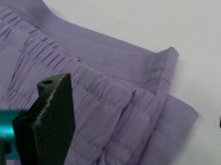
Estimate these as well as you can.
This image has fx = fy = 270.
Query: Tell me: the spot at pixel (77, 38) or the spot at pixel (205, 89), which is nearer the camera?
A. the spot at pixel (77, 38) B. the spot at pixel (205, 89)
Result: B.
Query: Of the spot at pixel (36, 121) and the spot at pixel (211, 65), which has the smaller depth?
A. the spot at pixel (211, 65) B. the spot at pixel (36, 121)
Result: B.
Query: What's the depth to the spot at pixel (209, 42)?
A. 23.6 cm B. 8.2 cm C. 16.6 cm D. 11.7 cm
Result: C.
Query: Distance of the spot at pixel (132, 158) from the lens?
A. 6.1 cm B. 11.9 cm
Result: B.
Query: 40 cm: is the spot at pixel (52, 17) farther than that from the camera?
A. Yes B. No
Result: B.
